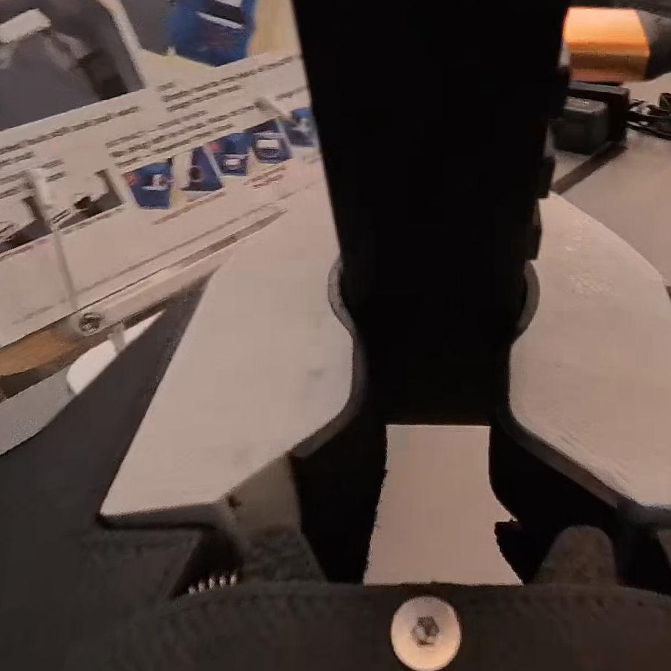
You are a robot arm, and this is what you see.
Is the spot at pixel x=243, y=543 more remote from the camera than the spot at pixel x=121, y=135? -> No
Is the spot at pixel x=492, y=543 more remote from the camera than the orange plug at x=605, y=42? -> Yes
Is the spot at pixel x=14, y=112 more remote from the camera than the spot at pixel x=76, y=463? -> Yes
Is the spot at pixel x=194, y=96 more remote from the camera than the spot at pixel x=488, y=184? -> Yes
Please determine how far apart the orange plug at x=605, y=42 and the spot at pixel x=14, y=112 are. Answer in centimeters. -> About 36.8cm
